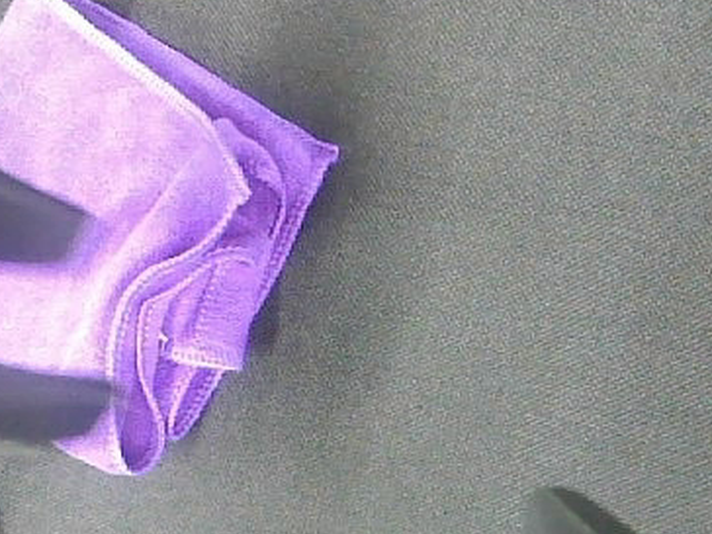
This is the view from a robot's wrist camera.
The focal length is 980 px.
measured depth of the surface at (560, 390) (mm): 348
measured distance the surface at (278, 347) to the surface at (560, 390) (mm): 104
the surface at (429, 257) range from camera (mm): 363
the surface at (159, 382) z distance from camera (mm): 365
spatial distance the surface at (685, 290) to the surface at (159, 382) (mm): 188
